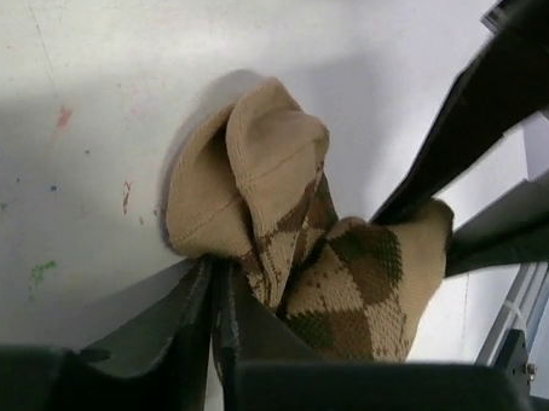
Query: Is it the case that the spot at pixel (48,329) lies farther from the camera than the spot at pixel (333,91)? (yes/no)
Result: no
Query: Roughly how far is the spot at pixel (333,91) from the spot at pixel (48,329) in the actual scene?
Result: approximately 16.0 cm
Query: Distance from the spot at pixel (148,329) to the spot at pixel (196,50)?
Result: approximately 10.0 cm
